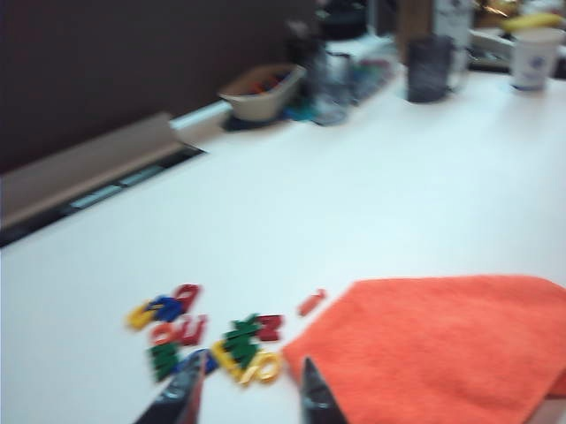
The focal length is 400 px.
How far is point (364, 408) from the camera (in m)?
0.261
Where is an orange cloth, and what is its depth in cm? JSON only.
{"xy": [453, 349], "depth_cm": 28.7}
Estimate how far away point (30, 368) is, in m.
0.339
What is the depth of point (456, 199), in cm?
45.7
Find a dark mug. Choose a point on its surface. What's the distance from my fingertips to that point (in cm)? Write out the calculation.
Where the fingertips would meet: at (251, 373), depth ≈ 9.5 cm
Dark mug: at (429, 55), depth ≈ 65.5 cm
Forward = object depth - fingertip depth = 65.5 - 9.5 = 56.0 cm
Right of the fingertips ≈ 23.5 cm
Down from the fingertips ≈ -29.5 cm
Total distance = sqrt(forward^2 + right^2 + down^2) = sqrt(56.0^2 + 23.5^2 + (-29.5)^2) = 67.5 cm
